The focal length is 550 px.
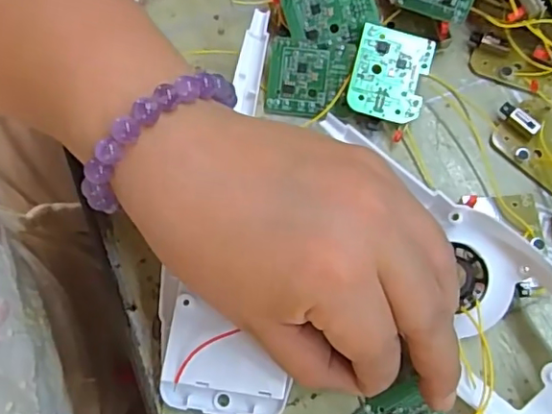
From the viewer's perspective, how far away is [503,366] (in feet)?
0.698

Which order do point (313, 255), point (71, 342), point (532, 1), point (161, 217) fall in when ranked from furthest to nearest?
point (71, 342), point (532, 1), point (161, 217), point (313, 255)

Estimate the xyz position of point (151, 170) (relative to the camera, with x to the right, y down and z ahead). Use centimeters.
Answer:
(-3.8, -1.1, 17.5)

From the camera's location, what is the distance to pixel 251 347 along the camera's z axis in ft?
0.670

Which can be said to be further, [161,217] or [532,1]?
[532,1]

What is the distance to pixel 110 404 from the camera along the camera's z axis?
0.363m

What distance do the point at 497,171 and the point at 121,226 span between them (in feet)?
0.556

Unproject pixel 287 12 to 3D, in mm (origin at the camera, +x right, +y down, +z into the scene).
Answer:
(6, -91, 264)

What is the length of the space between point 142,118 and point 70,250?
0.225 meters

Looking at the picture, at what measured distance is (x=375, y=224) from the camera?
0.159m

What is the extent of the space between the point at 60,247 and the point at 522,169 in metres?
0.283

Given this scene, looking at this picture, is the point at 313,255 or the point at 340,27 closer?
the point at 313,255

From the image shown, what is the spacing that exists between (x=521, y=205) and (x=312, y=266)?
12.9 centimetres

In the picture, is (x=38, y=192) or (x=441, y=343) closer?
(x=441, y=343)

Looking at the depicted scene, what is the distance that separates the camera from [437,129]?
0.253 m

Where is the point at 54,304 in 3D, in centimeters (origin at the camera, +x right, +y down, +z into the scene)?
(-12.8, 5.7, 32.8)

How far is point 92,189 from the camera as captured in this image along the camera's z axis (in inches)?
7.24

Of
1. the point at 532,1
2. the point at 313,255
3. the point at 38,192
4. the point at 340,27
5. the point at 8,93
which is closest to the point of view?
the point at 313,255

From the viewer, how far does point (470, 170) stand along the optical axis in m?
0.244

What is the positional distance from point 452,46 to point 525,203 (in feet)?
0.283

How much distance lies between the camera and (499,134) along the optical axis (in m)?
0.247

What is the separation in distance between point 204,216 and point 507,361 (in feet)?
0.457

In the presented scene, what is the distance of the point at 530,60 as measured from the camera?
0.831 ft
